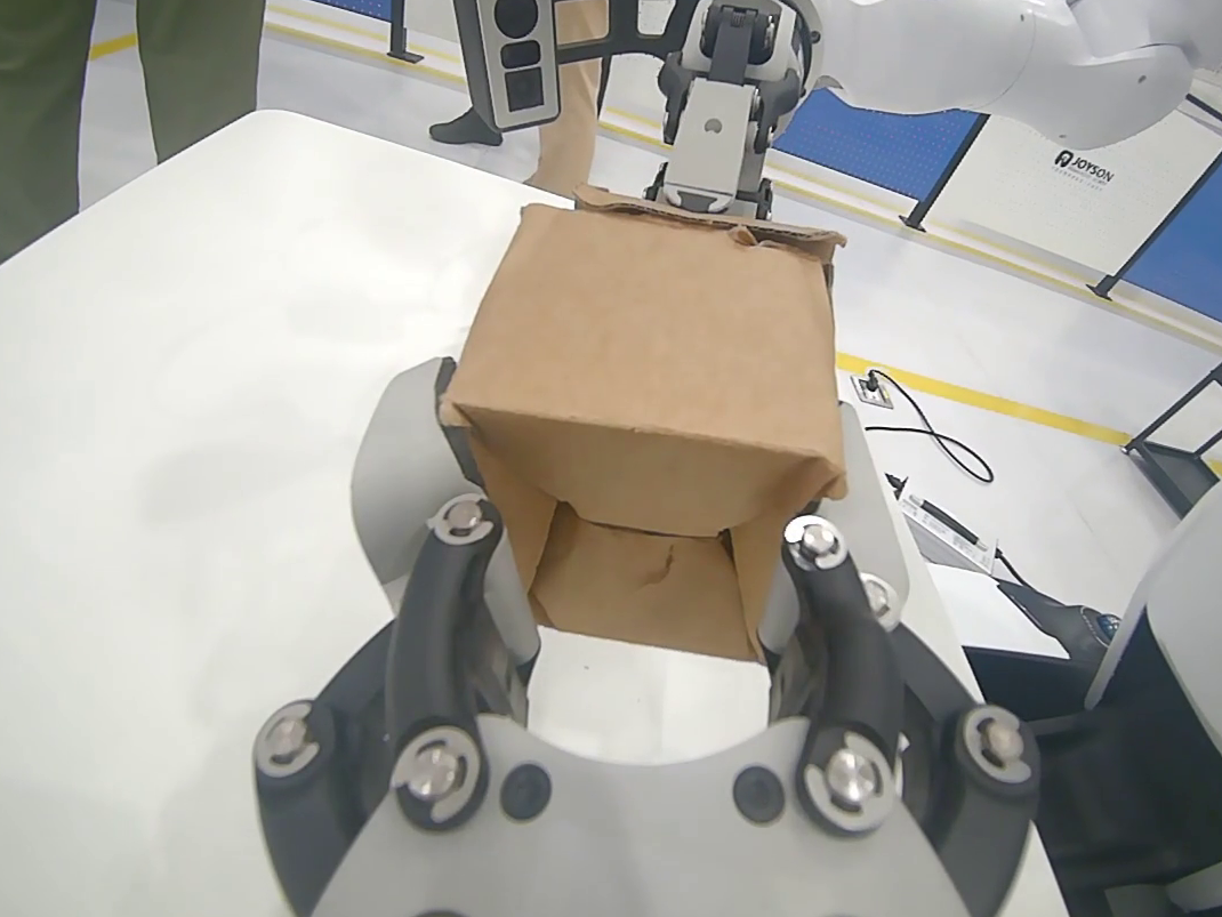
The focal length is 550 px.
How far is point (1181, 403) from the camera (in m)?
1.882
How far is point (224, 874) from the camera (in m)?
0.156
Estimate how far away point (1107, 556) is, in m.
1.492
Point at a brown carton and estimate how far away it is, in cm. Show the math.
Position in the image: (646, 384)
Edges: (450, 387), (843, 457)
Apparent span = sqrt((843 - 450)^2 + (457 - 387)^2) = 399 px
Actual span ≈ 7.5 cm
Depth = focal length * actual span / apparent span = 550 * 7.5 / 399 = 10.3 cm
